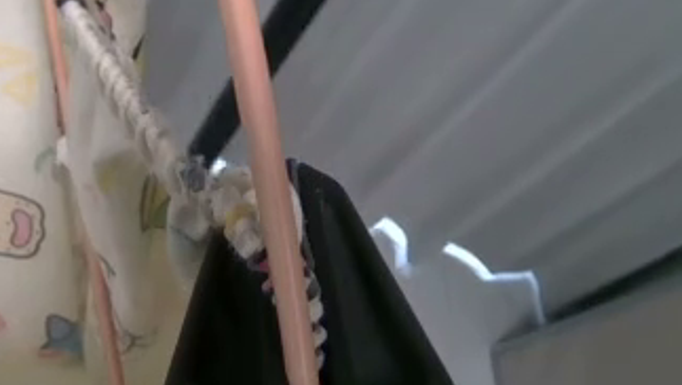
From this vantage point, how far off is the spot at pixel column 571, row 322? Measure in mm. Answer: 1518 millimeters.
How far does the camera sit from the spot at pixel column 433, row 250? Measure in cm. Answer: Roughly 165.6 centimeters.
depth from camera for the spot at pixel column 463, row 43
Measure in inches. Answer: 44.7 inches from the camera.
